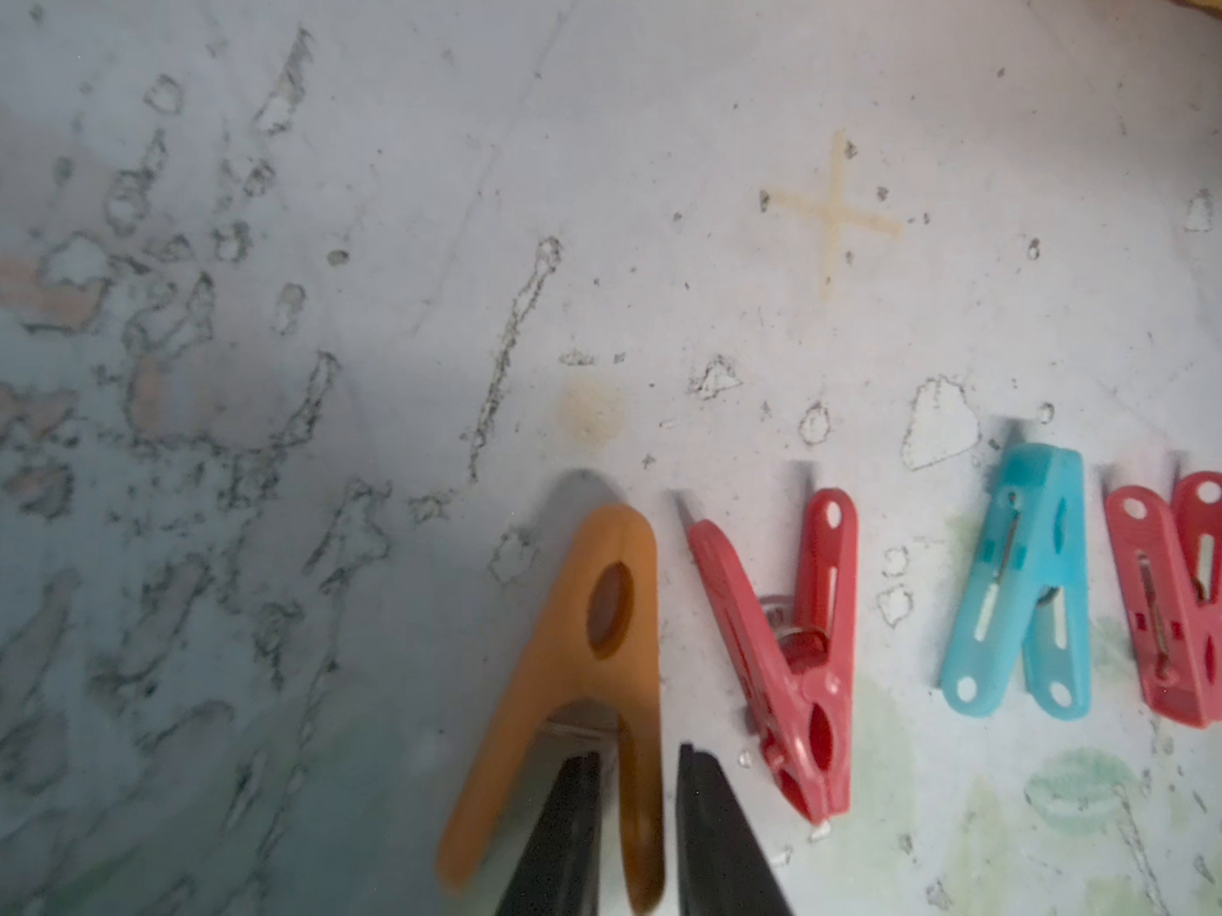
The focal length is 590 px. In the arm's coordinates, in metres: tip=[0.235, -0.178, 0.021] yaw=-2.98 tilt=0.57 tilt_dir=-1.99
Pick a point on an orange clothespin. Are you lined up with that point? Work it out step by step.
Orange clothespin: at (572, 667)
Spot straight below the gripper: (638, 761)
Gap right in the image ≈ -0.010 m
Gap up in the image ≈ 0.015 m
Image right, in the arm's axes = (cos(yaw), sin(yaw)) = (cos(-2.98), sin(-2.98)) = (-0.987, -0.161)
Image up, in the arm's axes = (-sin(yaw), cos(yaw)) = (0.161, -0.987)
Move = gap right × image right + gap up × image up = -0.010 × (-0.987, -0.161) + 0.015 × (0.161, -0.987) = (0.012, -0.013) m
Target = tip + move = (0.235, -0.178) + (0.012, -0.013) = (0.247, -0.191) m
Distance to move = √(0.012² + (-0.013)²) = 0.018 m
Lined up (within 0.02 m)? 0.018 < 0.02, so yes
